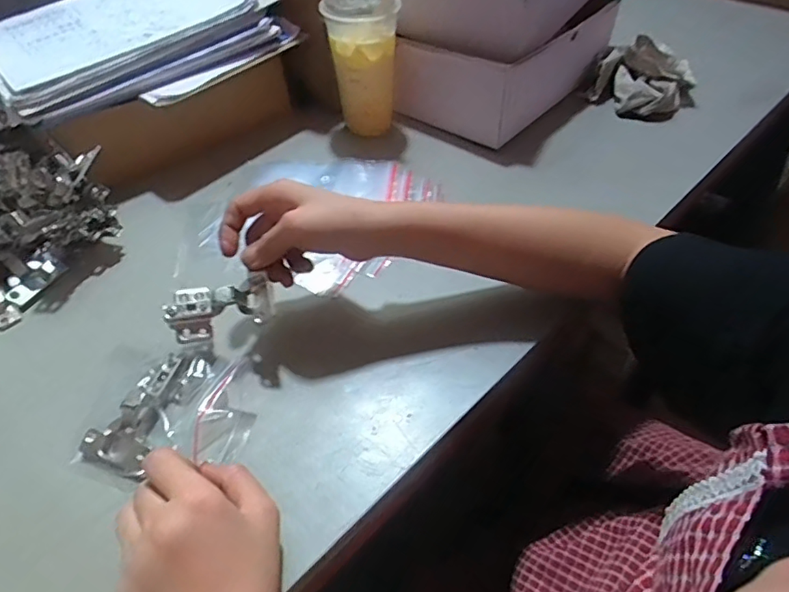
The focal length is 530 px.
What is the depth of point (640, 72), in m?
0.740
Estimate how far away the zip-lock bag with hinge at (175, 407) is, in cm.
42.1
